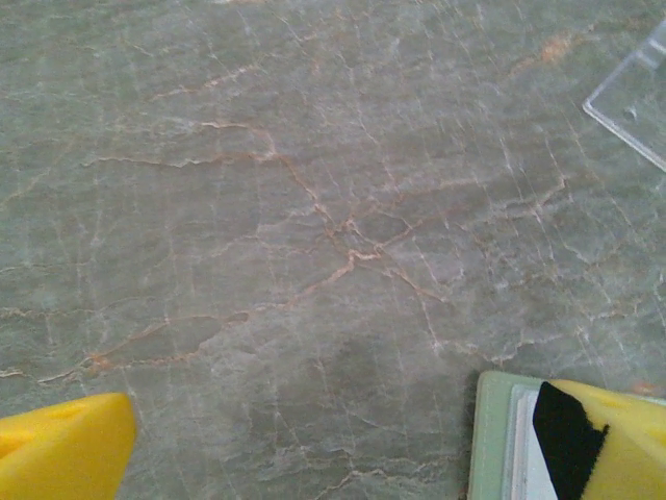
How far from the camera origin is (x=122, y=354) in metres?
0.182

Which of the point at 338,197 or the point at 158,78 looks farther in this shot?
the point at 158,78

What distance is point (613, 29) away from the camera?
0.212 m

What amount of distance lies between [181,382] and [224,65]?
0.163m

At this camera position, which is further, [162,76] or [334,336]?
[162,76]

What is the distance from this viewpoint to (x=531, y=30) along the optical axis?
215 millimetres

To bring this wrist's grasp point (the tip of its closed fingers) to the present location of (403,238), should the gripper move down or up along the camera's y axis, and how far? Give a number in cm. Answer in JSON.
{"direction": "up", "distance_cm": 4.1}

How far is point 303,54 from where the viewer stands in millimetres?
218

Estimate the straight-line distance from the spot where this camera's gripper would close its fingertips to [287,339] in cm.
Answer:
8.9

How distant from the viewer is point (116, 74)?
0.222 metres

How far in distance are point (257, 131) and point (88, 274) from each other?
0.107 metres

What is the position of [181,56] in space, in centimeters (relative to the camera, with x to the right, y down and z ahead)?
(-8.0, -10.6, 22.2)

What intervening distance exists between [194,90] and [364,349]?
0.159 metres

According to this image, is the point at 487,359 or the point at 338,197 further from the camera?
the point at 338,197

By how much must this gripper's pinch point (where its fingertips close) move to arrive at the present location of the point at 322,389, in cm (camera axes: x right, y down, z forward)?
(-0.4, 2.4, 8.0)

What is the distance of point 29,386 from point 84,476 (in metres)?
0.136

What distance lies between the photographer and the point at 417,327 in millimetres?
178

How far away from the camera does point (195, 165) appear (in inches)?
8.05

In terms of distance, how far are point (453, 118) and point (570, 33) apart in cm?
8.1

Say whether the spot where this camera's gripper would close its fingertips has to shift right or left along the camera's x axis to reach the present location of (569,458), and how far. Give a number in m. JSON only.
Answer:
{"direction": "right", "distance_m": 0.047}

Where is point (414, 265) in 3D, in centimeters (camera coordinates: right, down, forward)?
(3.9, 0.6, 18.5)

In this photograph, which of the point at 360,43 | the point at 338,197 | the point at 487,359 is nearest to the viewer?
the point at 487,359

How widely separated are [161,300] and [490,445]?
154 millimetres

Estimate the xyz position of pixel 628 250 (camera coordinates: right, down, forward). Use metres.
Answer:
(0.135, 0.000, 0.182)

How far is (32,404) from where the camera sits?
0.179m

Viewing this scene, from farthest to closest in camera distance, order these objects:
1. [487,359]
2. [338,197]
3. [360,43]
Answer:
[360,43] > [338,197] > [487,359]

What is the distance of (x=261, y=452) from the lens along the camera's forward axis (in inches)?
6.64
